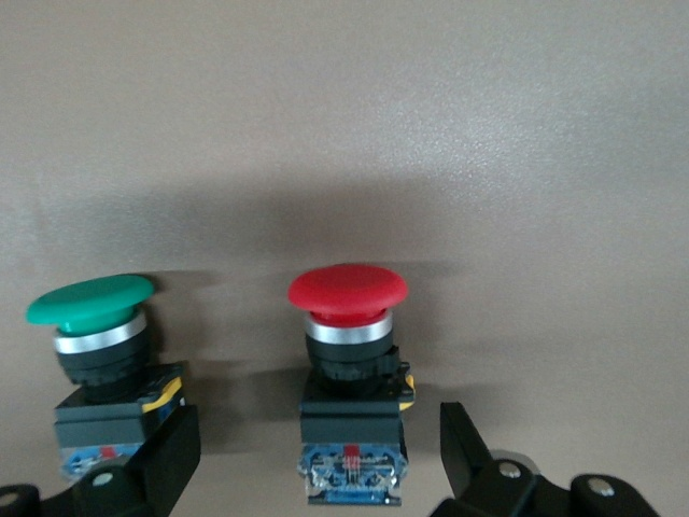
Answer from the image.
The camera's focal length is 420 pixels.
Q: Suppose wrapping paper unrolled sideways across the frame reached the green-capped button at (x=94, y=306) first and the red button at (x=342, y=295) second. Which edge, right or left, did it start at?
A: Left.
Q: If a card slides sideways across the lens and the green-capped button at (x=94, y=306) is still visible after the red button at (x=342, y=295) is hidden, which side did the card come from, left or right?
A: Right.
